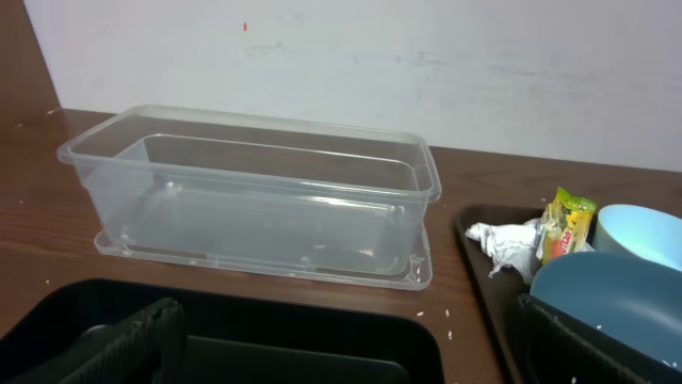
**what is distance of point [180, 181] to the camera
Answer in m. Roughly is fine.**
0.29 m.

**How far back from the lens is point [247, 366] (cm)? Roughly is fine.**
25 cm.

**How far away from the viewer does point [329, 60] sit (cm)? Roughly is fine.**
56 cm.

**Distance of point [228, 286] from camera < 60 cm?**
Yes.

